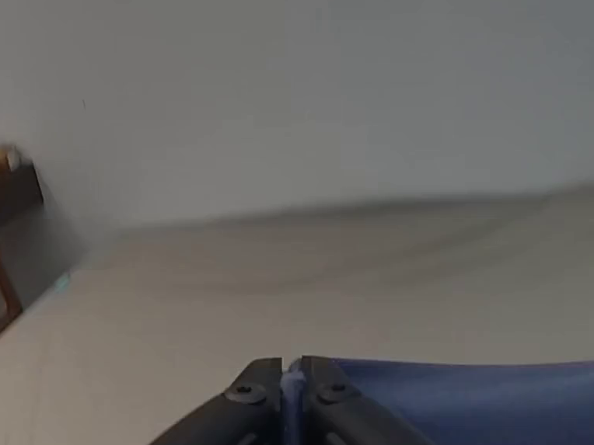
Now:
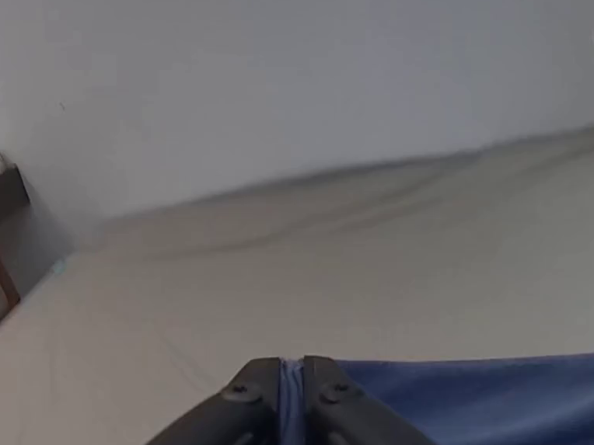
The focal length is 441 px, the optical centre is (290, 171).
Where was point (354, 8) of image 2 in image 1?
[422, 19]
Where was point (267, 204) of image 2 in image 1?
[302, 238]
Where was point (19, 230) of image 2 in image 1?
[28, 232]
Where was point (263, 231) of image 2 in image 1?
[296, 274]
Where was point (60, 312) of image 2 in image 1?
[54, 344]
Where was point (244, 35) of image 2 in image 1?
[292, 40]
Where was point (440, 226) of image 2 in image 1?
[504, 293]
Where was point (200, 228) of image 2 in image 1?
[224, 259]
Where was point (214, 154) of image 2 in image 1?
[247, 172]
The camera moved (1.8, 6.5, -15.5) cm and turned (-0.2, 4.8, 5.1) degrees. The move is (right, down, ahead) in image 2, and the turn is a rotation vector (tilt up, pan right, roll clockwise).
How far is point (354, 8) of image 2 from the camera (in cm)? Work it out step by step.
Match in image 1: (422, 19)
Lens distortion: too large to triangulate
Estimated depth ≈ 113.7 cm
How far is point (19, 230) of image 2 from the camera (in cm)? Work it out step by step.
Match in image 1: (28, 232)
Lens distortion: too large to triangulate
Estimated depth ≈ 140.5 cm
